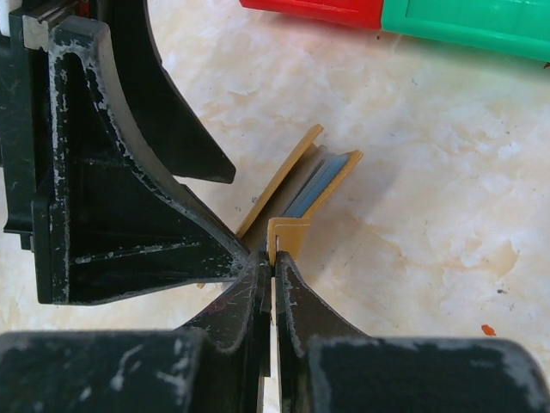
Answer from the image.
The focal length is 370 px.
Prompt: What's the camera depth reading for point column 419, row 224? [cm] Leave out the unit.
Response: 22.1

Prompt: Work out how far point column 372, row 97 is from the camera's viewpoint. [cm] Leave out the unit.
Response: 25.7

Prompt: Let me know the depth of point column 524, row 170. [cm] Leave out the unit.
Response: 20.8

Prompt: Please tell me the depth of point column 314, row 196 as seen from the camera. [cm] Leave out the unit.
Response: 19.0

Prompt: Which has more distance from the camera: point column 411, row 164 or point column 238, row 127?
Response: point column 238, row 127

Prompt: Range to point column 106, row 206? [cm] Leave out the unit.
Response: 13.6

Prompt: Find the distance between point column 106, row 206 and point column 314, row 196. [cm] Leave out the unit.
Response: 9.8

Prompt: What's the distance between point column 419, row 224 and point column 372, row 97? [cm] Leave out the unit.
Response: 9.5

